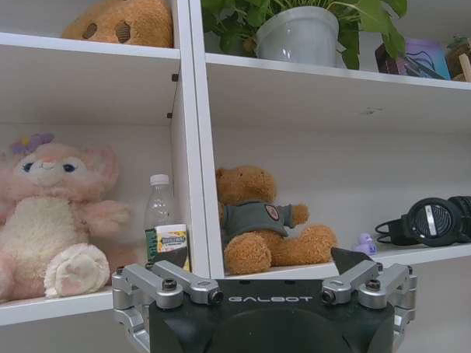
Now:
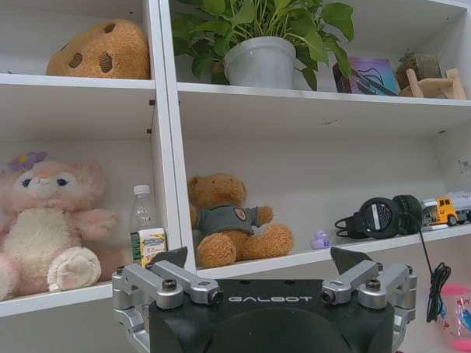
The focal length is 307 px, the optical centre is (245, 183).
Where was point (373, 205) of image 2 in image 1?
[427, 207]
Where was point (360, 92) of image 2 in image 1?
[409, 76]
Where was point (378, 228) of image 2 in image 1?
[433, 233]
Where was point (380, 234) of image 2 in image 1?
[435, 241]
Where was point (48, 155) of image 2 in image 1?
[55, 138]
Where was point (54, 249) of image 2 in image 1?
[56, 245]
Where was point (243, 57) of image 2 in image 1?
[280, 31]
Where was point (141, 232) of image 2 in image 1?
[158, 228]
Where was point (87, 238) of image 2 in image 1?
[95, 234]
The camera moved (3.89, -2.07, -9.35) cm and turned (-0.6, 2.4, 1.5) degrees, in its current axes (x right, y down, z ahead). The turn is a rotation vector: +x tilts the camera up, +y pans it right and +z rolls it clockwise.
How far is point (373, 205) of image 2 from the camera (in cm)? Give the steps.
Match in image 1: (427, 207)
Lens distortion: small
Without the rotation = (427, 207) rotated by (0.6, -2.4, -1.5) degrees = (410, 199)
Parallax in x = 410 - 373 = 37 px
Pixels from centre = 410 - 245 = 165 px
Depth = (focal length · move right - pixels from centre · move ahead) / parallax = (307 · 3.89 - 165 · (-9.35)) / 37 = (1194.23 - (-1542.75)) / 37 = 2736.98 / 37 = 74.0 cm
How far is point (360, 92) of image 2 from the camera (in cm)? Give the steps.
Match in image 1: (409, 76)
Lens distortion: small
Without the rotation = (409, 76) rotated by (0.6, -2.4, -1.5) degrees = (391, 71)
Parallax in x = 391 - 360 = 31 px
Pixels from centre = 391 - 245 = 146 px
Depth = (focal length · move right - pixels from centre · move ahead) / parallax = (307 · 3.89 - 146 · (-9.35)) / 31 = (1194.23 - (-1365.1)) / 31 = 2559.33 / 31 = 82.6 cm
